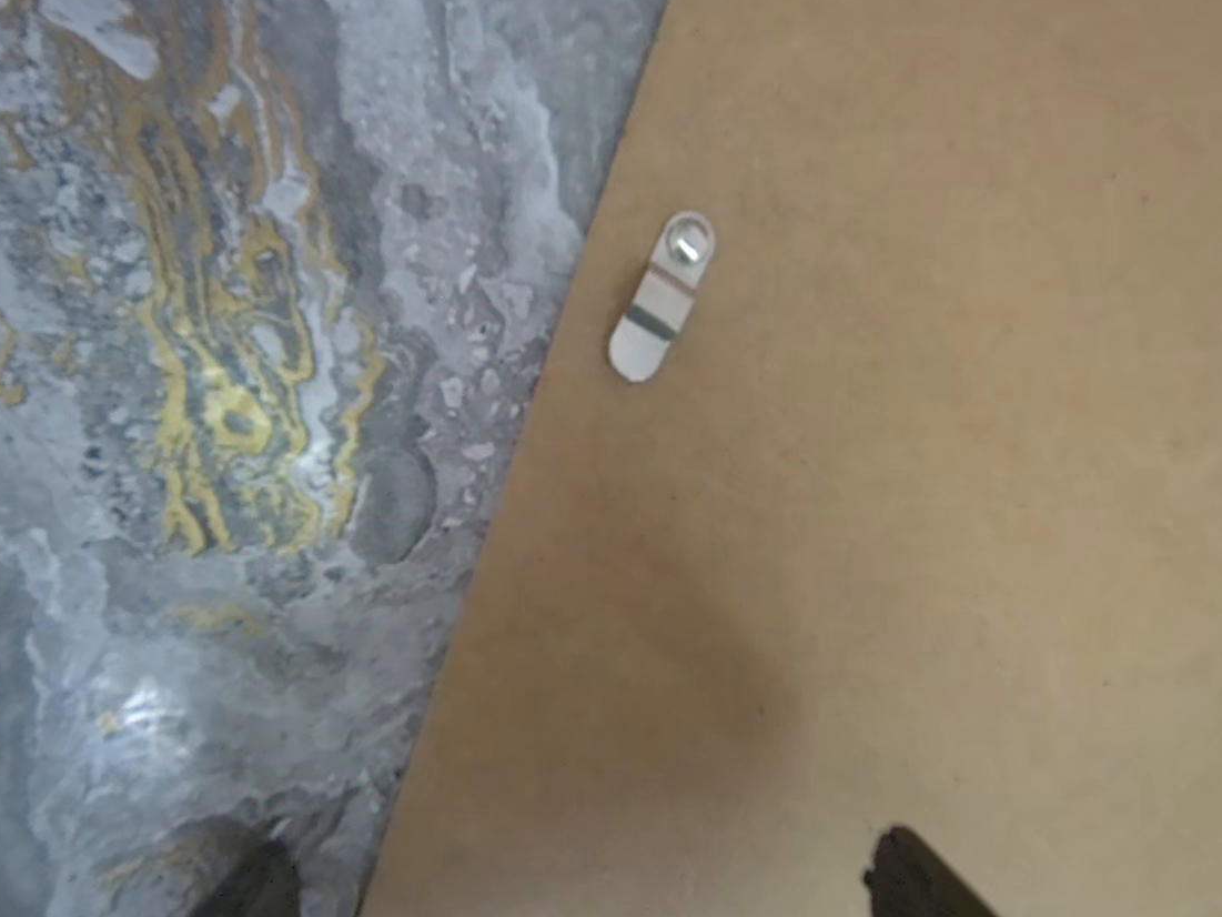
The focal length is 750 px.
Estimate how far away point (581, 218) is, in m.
0.105
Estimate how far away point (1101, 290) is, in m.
0.122
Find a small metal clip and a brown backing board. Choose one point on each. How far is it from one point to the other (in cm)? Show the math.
Small metal clip: at (653, 321), depth ≈ 10.8 cm
Brown backing board: at (1111, 528), depth ≈ 12.5 cm
Difference in the image plane ≈ 8.4 cm
Depth difference = 12.5 − 10.8 = 1.7 cm
Total distance = √(difference in the image plane² + depth difference²) = √(8.4² + 1.7²) = 8.6 cm
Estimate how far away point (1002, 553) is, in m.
0.121
